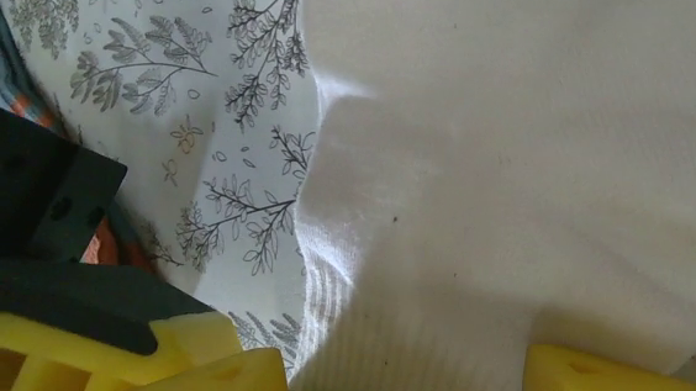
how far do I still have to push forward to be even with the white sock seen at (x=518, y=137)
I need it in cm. The white sock seen at (x=518, y=137) is 1.6 cm ahead.
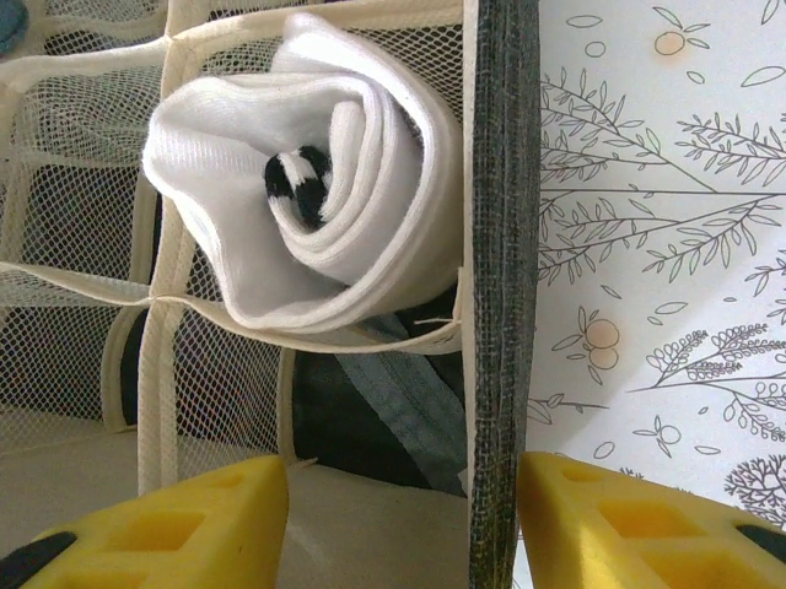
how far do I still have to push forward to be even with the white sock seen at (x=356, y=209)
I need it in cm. The white sock seen at (x=356, y=209) is 2.4 cm ahead.
